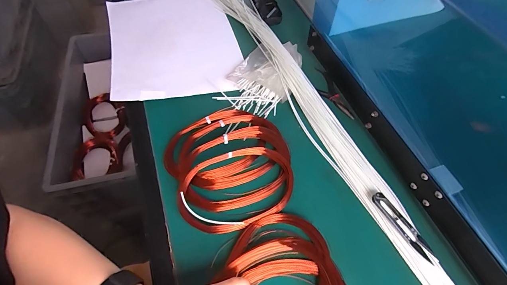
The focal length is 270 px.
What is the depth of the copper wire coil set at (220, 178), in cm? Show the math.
Edge pixels: (165, 168), (291, 168)
True span: about 18.7 cm
Span in pixels = 291 - 165 = 126 px
Distance = focal length * true span / span in pixels = 270 * 18.7 / 126 = 40.1 cm
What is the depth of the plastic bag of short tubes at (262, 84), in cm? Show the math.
Edge pixels: (287, 41), (255, 115)
True span: about 15.1 cm
Span in pixels = sqrt((287 - 255)^2 + (115 - 41)^2) = 81 px
Distance = focal length * true span / span in pixels = 270 * 15.1 / 81 = 50.3 cm
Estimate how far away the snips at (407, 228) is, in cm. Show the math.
Edge pixels: (371, 197), (432, 263)
True span: about 11.8 cm
Span in pixels = sqrt((432 - 371)^2 + (263 - 197)^2) = 90 px
Distance = focal length * true span / span in pixels = 270 * 11.8 / 90 = 35.4 cm
